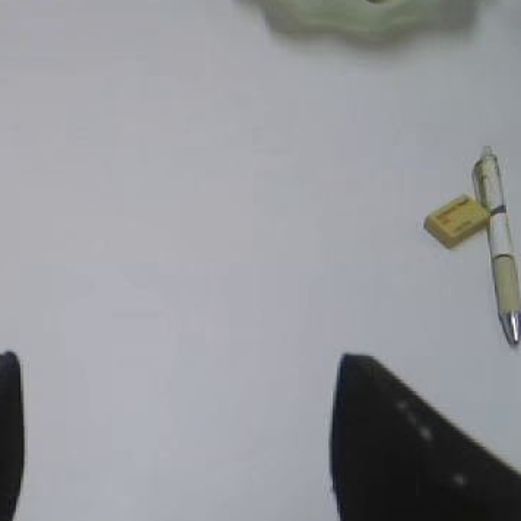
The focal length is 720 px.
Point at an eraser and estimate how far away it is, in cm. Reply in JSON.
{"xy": [461, 218], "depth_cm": 42.7}
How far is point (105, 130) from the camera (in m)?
0.504
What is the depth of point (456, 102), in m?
0.509
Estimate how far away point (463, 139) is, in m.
0.485
